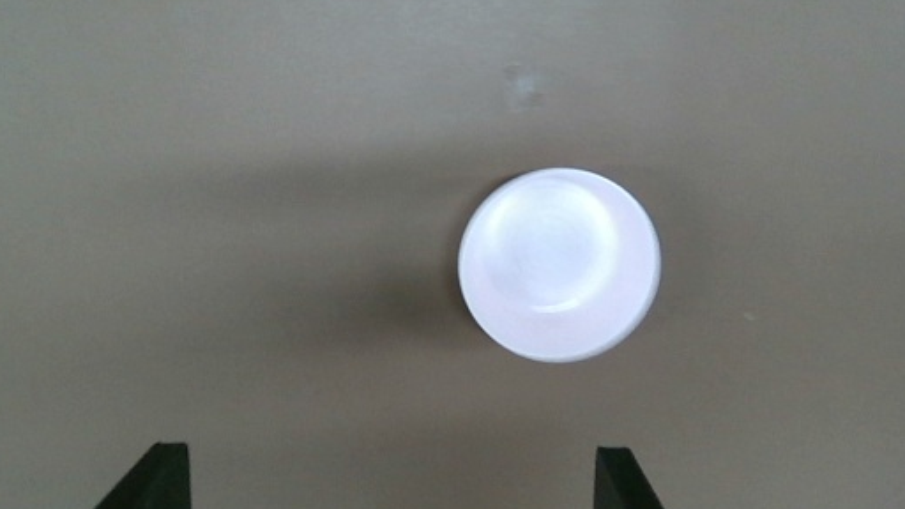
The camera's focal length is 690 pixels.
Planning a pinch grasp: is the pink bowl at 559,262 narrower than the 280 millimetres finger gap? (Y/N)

Y

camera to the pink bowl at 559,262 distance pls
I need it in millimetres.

~457 millimetres

